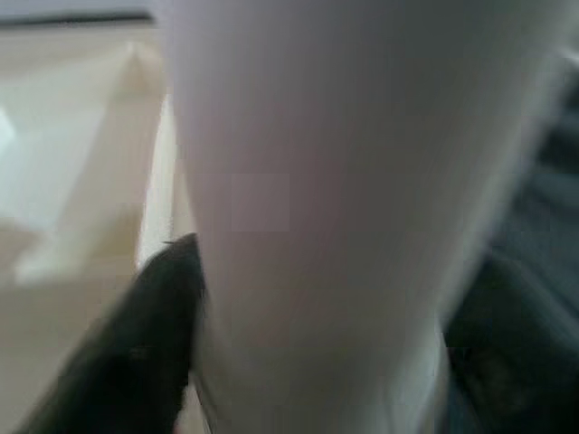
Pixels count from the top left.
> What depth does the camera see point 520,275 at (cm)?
7 centimetres
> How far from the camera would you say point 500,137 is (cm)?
6 centimetres
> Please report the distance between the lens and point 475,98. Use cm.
7 centimetres
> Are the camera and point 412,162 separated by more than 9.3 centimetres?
No
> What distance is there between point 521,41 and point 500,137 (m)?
0.02 metres
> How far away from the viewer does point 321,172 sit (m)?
0.07 metres
